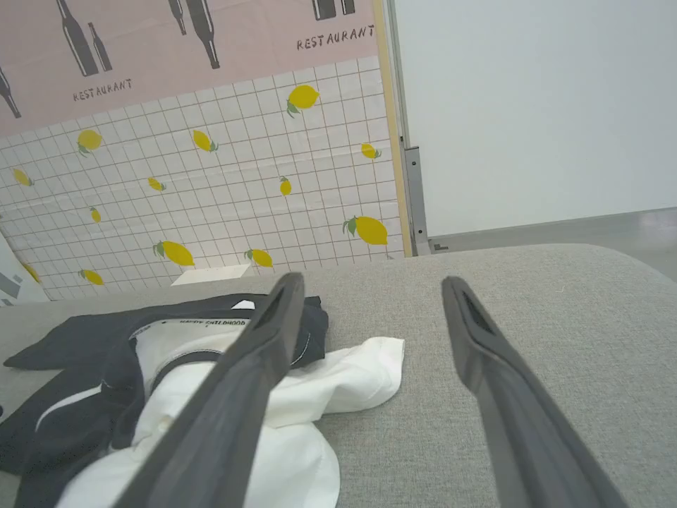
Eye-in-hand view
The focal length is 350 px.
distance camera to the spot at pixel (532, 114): 85.7 cm
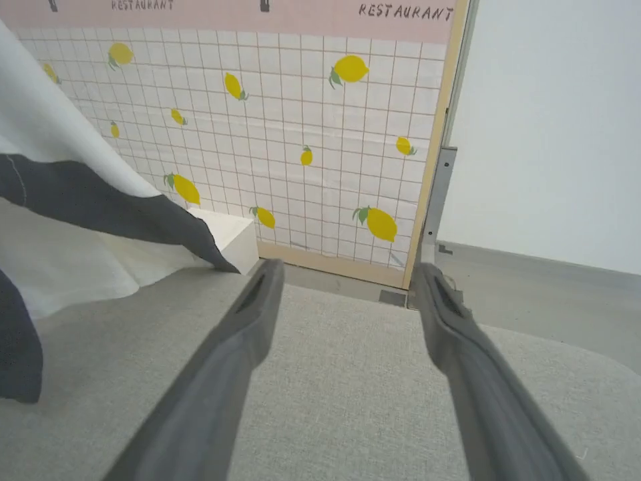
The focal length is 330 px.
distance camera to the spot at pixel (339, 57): 63.9 cm
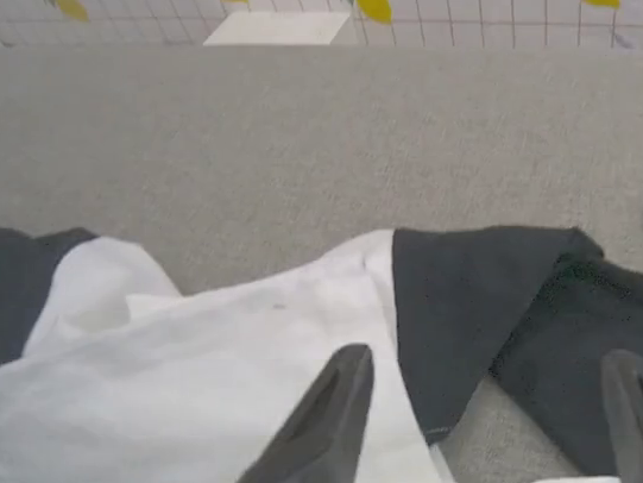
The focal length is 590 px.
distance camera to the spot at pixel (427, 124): 34.5 cm
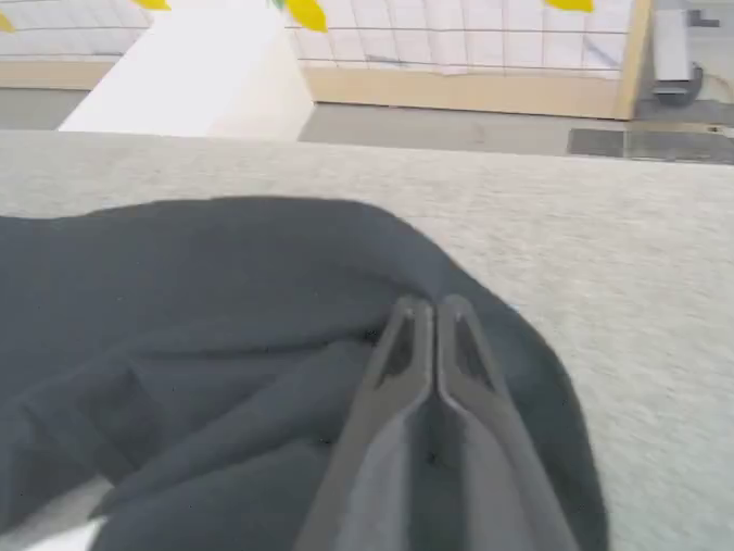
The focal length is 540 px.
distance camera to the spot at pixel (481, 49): 64.2 cm
